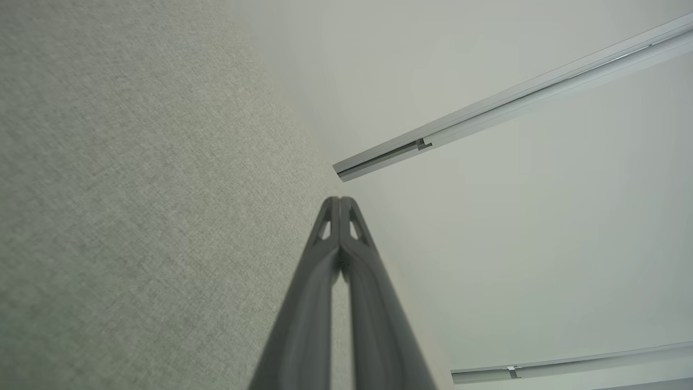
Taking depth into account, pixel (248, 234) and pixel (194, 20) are 22 centimetres apart.
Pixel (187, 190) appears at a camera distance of 18 centimetres.
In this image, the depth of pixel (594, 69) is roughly 54 centimetres.
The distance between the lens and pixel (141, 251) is 14 centimetres.
